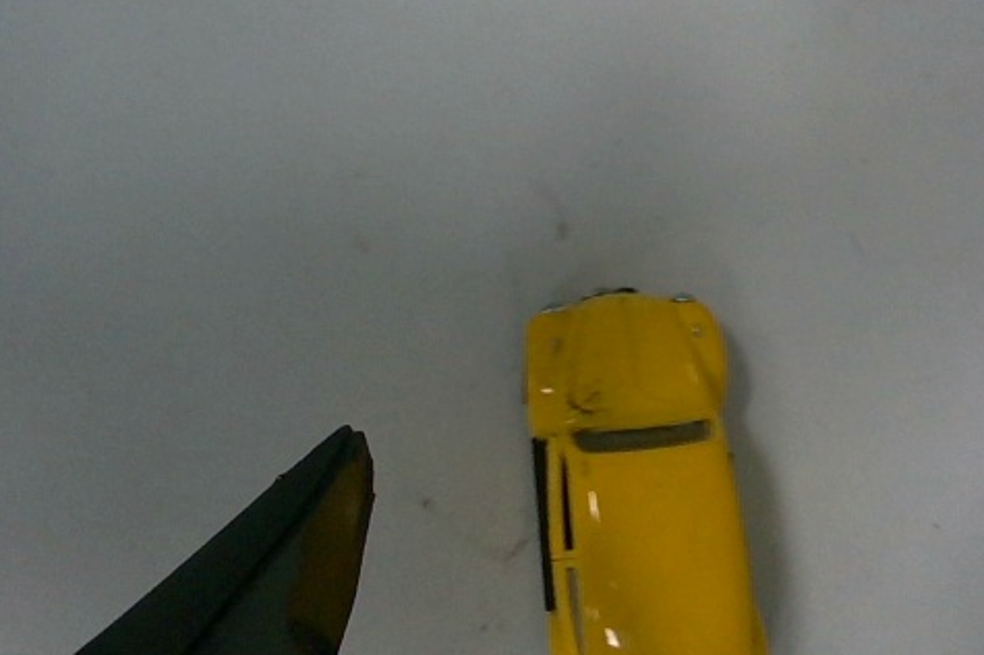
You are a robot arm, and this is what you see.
Prompt: How far apart are the jaw tips and the glossy yellow beetle toy car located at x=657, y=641, in millimetres? Roughly is fine.
Response: approximately 77 millimeters

